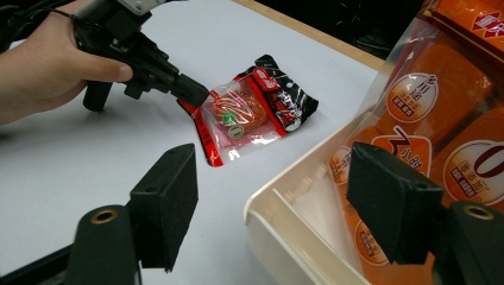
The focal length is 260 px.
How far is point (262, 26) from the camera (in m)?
0.507
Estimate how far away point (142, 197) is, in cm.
6.6
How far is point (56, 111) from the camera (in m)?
0.332
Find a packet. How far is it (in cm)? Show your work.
Location: (256, 108)
Edge pixels: (199, 134), (296, 84)
Apparent span = sqrt((296 - 199)^2 + (134 - 84)^2) = 109 px
Physical span ≈ 14.1 cm
Depth = focal length * physical span / apparent span = 260 * 14.1 / 109 = 33.6 cm
